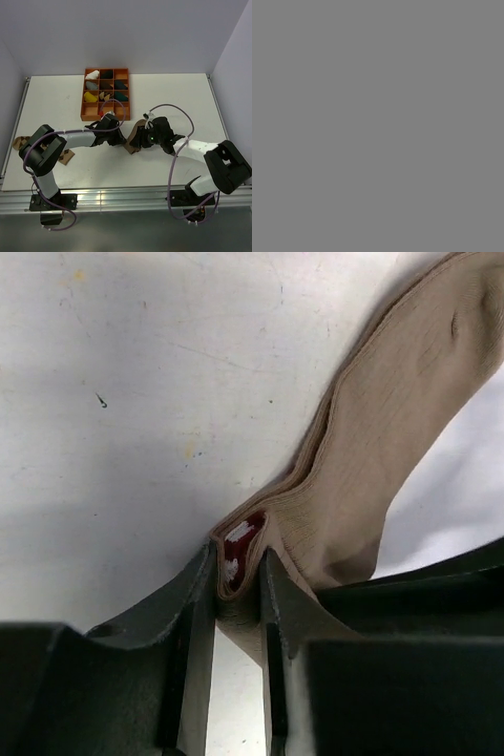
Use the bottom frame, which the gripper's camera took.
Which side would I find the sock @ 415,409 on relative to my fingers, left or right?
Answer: right
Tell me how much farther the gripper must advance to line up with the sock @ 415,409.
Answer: 7.9 cm
